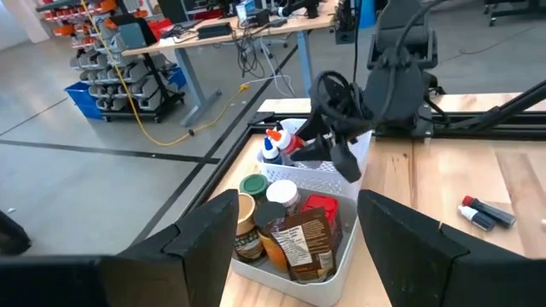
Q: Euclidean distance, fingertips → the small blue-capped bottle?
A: Roughly 396 mm.
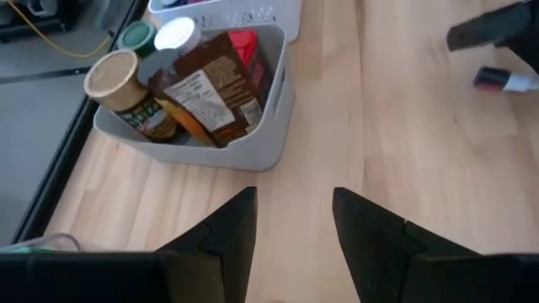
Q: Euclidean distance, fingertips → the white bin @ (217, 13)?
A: Roughly 302 mm.
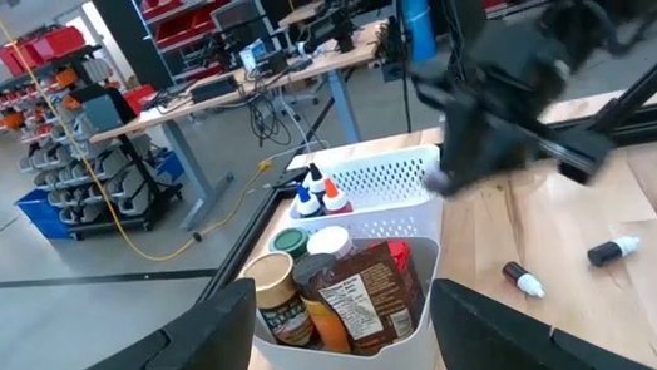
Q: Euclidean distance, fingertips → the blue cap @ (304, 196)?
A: Roughly 420 mm.
